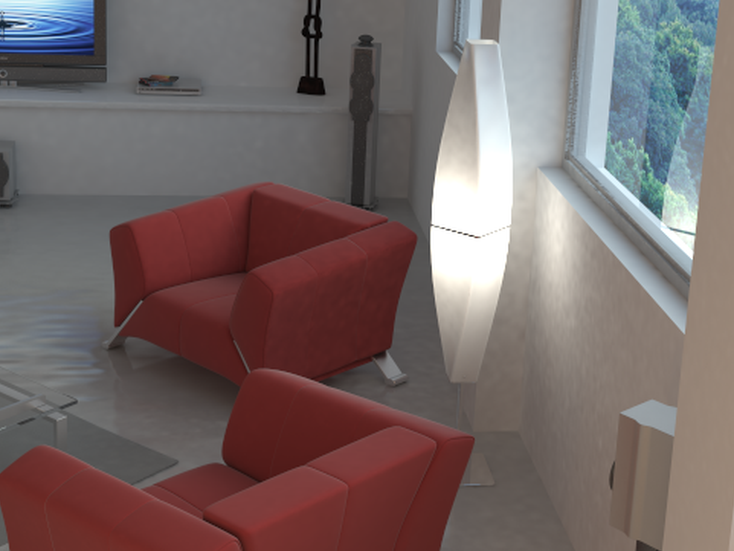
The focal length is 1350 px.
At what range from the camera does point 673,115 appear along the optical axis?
169 inches

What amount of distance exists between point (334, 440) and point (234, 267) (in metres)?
2.39

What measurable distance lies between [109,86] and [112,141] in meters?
0.56

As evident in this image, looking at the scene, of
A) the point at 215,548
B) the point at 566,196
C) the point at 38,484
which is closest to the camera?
the point at 215,548

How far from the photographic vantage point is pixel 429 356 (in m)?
6.77

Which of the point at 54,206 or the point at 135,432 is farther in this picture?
the point at 54,206

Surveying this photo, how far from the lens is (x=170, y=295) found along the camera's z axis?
249 inches

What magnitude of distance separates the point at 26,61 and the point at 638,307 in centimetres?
610

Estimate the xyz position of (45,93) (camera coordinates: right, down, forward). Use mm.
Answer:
(-2156, -1222, 9154)

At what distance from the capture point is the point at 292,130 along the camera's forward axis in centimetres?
923

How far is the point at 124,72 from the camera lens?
9580 millimetres

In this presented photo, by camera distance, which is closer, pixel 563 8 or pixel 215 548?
pixel 215 548

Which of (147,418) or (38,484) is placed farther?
(147,418)

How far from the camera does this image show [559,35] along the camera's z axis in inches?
214

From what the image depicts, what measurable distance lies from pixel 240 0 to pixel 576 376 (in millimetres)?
5300

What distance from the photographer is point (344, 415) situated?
4.49 metres

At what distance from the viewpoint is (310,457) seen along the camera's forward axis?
454 cm

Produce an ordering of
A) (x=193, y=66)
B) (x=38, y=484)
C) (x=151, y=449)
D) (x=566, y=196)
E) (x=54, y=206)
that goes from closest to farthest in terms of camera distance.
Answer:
(x=38, y=484)
(x=566, y=196)
(x=151, y=449)
(x=54, y=206)
(x=193, y=66)

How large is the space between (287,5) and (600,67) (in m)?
4.78

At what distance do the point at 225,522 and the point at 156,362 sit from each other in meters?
2.94

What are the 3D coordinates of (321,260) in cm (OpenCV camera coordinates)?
(-20, -7, 599)

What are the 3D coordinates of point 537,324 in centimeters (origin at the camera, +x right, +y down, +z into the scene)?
(71, 20, 562)

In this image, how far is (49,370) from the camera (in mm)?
6466
